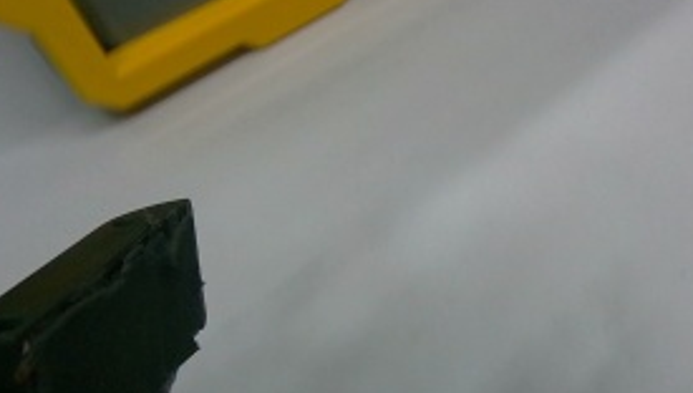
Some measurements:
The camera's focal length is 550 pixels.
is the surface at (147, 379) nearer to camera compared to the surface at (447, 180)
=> Yes.
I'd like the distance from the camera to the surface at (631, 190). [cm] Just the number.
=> 18.5
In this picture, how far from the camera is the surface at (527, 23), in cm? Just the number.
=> 25.0
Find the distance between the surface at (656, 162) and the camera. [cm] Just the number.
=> 19.1
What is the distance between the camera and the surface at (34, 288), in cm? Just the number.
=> 6.9
